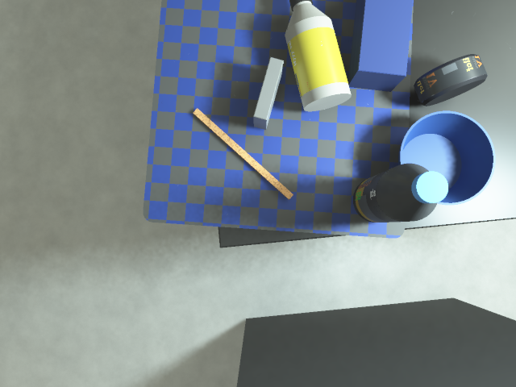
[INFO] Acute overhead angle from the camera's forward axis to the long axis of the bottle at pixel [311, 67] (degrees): 13
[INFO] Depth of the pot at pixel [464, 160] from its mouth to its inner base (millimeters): 52
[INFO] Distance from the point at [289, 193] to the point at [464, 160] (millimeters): 248
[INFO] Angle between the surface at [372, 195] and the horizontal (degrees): 90
